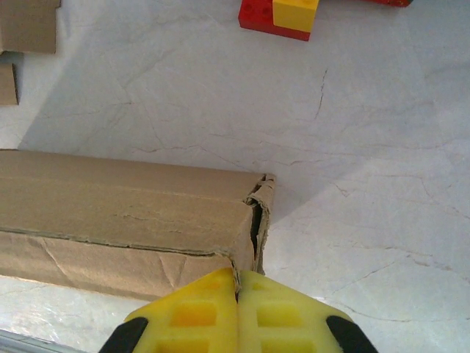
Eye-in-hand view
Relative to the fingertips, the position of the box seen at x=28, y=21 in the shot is higher.
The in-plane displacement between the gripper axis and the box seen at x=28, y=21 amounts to 8.2 inches to the left and 3.4 inches up.
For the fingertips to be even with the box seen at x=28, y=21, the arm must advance 10.2 inches.
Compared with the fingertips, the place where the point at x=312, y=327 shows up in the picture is lower.
